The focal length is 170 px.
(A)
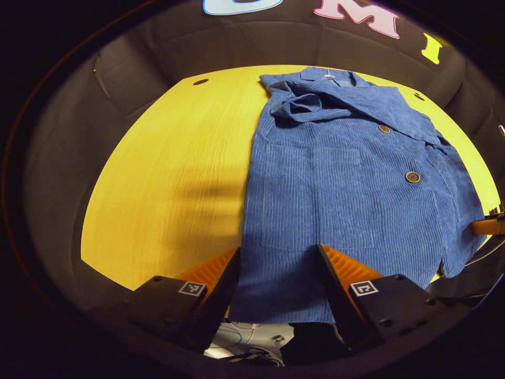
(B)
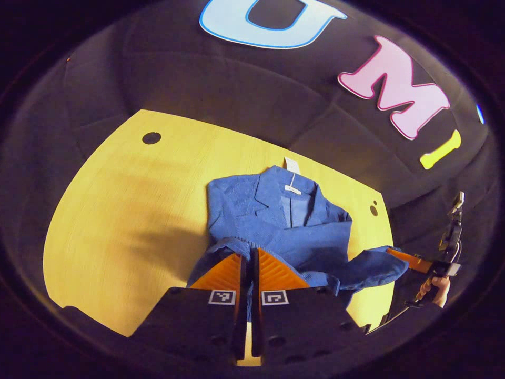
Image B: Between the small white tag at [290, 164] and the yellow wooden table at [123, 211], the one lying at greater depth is the small white tag.
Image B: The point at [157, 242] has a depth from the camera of 28.8 cm.
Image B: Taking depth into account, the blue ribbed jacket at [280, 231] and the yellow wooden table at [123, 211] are 36.9 cm apart.
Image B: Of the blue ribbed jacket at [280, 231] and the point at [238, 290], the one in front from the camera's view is the point at [238, 290].
